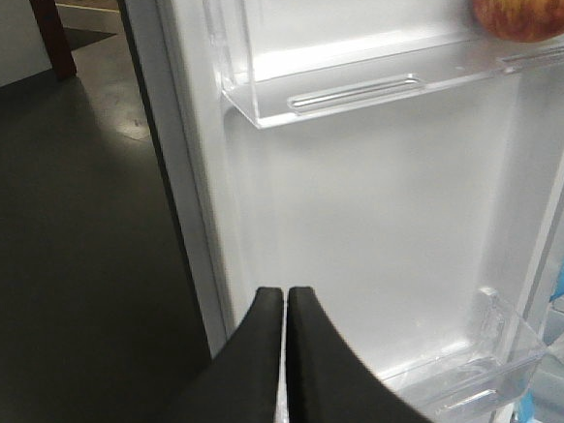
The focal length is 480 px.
Which one is more in the foreground, the surface at (369, 230) or the surface at (11, 212)?
=> the surface at (369, 230)
What depth does the camera see the surface at (438, 20) at?
=> 34.8 cm
For this image, determine the depth of the surface at (288, 1).
=> 31.0 cm
How much distance lies between the surface at (288, 1) and the surface at (369, 230), point to point?
=> 22.4 cm
Tell me how far into the scene the surface at (272, 256) sits, measured from the camera.
=> 42.6 cm
what depth is the surface at (54, 258) at
=> 187.6 cm
Give me the depth of the surface at (155, 295).
=> 161.9 cm
